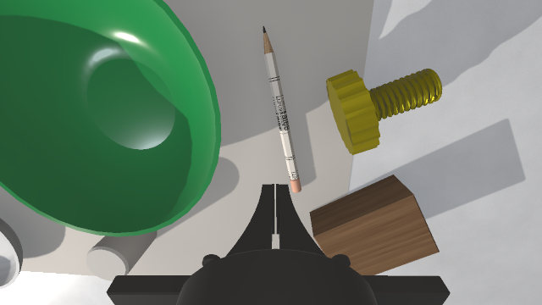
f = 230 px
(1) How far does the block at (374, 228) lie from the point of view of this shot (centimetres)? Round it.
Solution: The block at (374, 228) sits about 16 cm away.
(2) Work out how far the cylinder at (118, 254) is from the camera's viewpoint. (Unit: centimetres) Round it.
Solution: 17 cm.
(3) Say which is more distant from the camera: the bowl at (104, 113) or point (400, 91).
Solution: Probably the bowl at (104, 113).
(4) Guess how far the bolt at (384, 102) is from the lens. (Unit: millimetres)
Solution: Depth: 128 mm.
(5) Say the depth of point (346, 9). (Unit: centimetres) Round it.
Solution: I'd estimate 14 cm.
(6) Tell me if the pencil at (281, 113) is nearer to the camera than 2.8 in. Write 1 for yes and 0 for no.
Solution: 0
